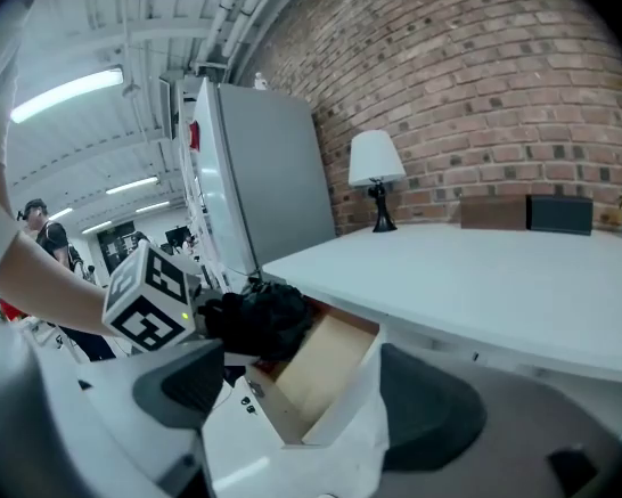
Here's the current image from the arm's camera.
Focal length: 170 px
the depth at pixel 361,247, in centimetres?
Its depth is about 50 centimetres.
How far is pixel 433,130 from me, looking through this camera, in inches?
20 inches from the camera.
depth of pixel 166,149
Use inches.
99 inches.
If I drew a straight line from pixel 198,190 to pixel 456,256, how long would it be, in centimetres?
About 123 centimetres, straight-line.
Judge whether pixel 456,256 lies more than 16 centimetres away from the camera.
yep
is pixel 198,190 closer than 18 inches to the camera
nope
